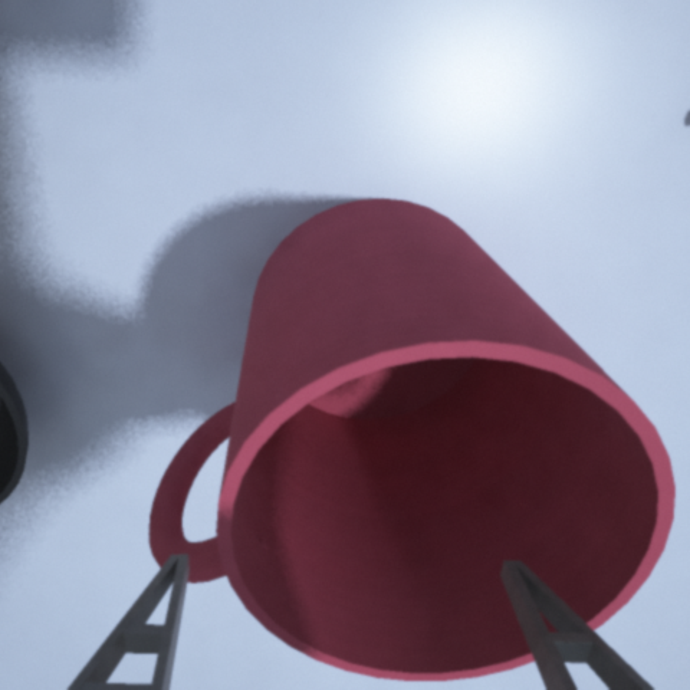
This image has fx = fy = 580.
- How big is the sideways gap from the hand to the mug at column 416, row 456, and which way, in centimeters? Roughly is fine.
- Right 3 cm
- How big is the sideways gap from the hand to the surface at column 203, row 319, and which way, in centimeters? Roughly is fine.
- Left 4 cm
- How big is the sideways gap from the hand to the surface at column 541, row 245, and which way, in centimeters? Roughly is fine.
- Right 8 cm
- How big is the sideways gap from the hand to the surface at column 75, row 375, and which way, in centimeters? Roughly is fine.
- Left 9 cm
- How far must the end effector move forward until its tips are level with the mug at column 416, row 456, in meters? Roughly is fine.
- 0.07 m
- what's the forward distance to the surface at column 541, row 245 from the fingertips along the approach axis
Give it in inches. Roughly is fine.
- 4 in
